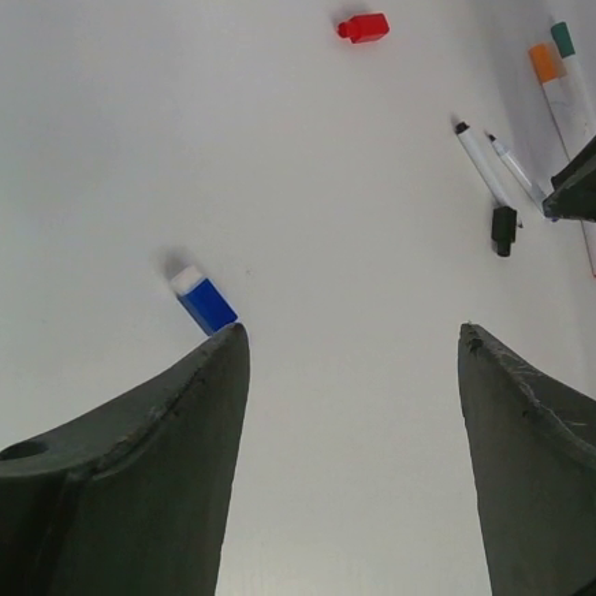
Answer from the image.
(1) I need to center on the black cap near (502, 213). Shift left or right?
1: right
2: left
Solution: 1
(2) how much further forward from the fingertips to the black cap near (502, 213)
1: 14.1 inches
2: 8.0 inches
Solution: 2
